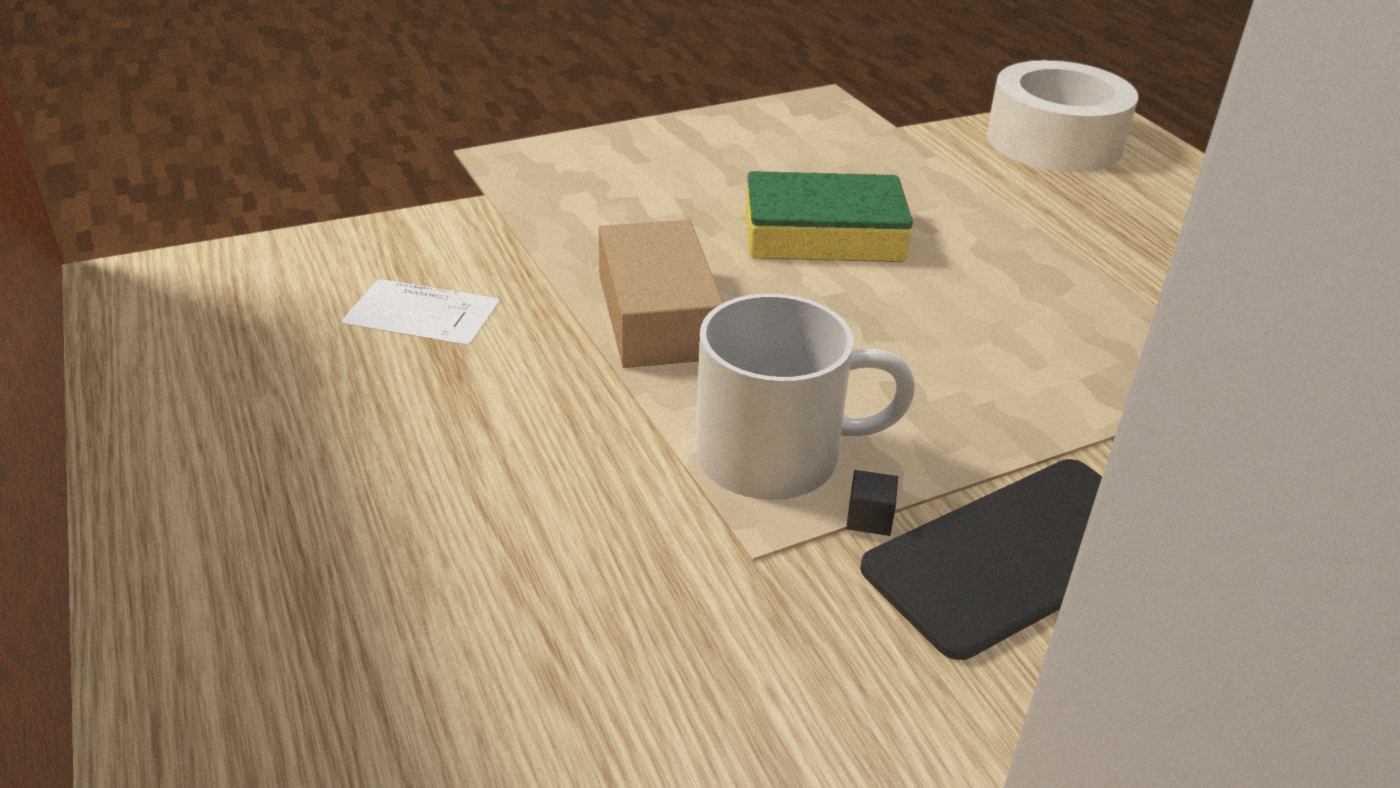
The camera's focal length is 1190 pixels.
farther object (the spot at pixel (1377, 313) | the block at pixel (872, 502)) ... block at pixel (872, 502)
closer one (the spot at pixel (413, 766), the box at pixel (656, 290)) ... spot at pixel (413, 766)
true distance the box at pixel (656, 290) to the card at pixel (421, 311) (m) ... 0.16
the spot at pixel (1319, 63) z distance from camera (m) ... 0.22
